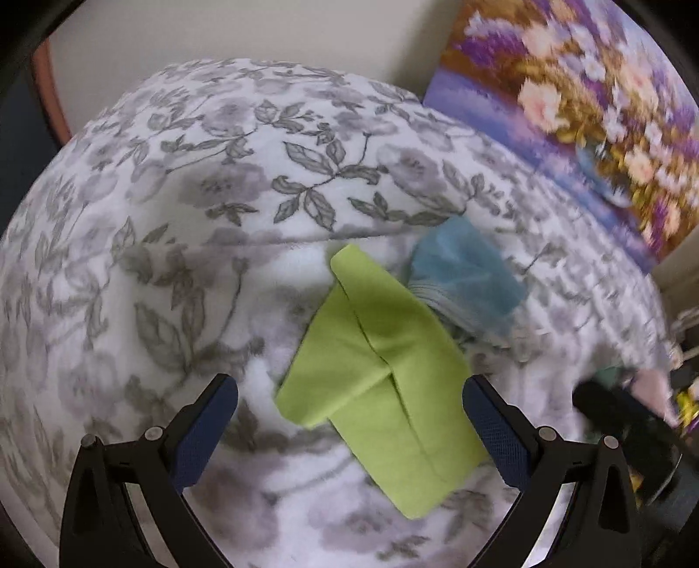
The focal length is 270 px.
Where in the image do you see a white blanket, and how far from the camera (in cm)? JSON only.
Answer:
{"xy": [175, 197], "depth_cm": 17.2}

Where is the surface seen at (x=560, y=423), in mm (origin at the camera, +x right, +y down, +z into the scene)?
(186, 108, 161)

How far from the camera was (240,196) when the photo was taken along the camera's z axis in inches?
7.15

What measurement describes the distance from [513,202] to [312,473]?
1.026 ft

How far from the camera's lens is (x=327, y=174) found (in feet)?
0.67

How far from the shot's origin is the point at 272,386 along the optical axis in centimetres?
14.0

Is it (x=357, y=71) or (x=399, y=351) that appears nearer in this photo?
(x=399, y=351)

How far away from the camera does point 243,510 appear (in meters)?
0.11

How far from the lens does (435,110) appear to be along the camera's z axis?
0.29 meters

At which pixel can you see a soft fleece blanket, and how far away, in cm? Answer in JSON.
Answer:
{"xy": [184, 227], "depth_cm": 16.4}

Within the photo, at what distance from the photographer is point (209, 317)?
0.481 ft

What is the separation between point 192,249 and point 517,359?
24.2 cm

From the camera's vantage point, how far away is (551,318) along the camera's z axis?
195 millimetres

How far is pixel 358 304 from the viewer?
157 mm

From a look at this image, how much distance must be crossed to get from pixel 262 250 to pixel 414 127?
0.773 ft

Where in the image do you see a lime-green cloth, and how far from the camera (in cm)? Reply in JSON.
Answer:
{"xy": [376, 385], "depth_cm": 14.7}

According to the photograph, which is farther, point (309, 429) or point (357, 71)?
point (357, 71)

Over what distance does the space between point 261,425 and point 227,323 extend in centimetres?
6.2

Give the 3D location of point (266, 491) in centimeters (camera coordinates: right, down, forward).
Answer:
(-4.6, 10.7, 11.7)
